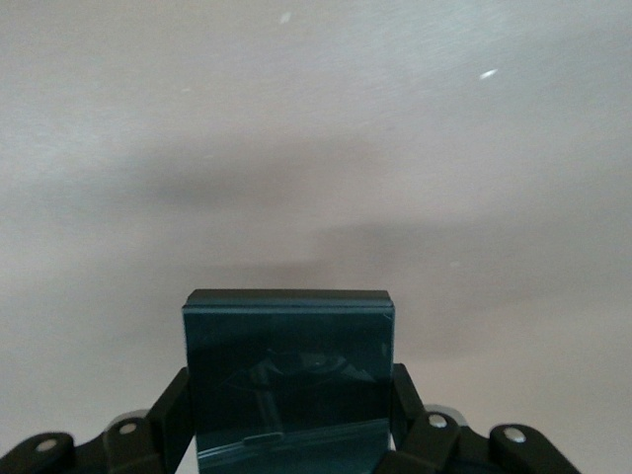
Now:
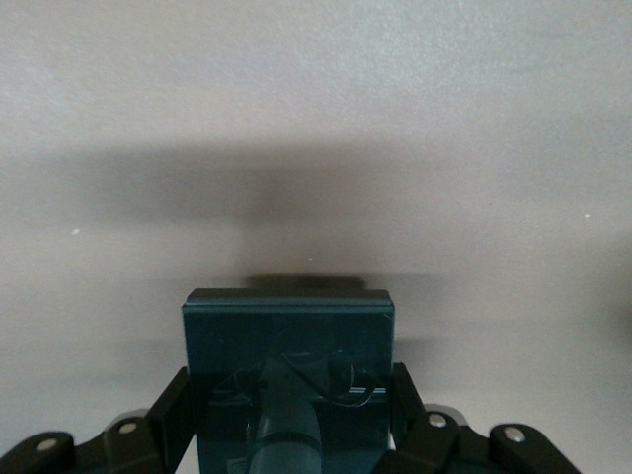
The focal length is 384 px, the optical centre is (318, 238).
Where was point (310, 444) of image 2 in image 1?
moved
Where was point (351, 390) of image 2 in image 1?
moved
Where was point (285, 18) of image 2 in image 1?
out of view
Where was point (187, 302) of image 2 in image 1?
moved
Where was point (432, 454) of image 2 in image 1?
on the gripper
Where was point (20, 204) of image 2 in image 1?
[620, 238]
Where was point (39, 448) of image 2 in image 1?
on the gripper
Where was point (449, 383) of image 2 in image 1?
out of view
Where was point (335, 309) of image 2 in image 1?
moved
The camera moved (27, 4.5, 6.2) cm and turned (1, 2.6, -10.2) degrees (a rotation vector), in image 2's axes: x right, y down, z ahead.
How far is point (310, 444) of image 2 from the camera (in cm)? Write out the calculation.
In image 1: it moved, so can't triangulate
Depth by eye ≈ 12.6 cm
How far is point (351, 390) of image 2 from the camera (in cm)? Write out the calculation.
In image 1: it moved, so can't triangulate
Depth by eye ≈ 13.1 cm
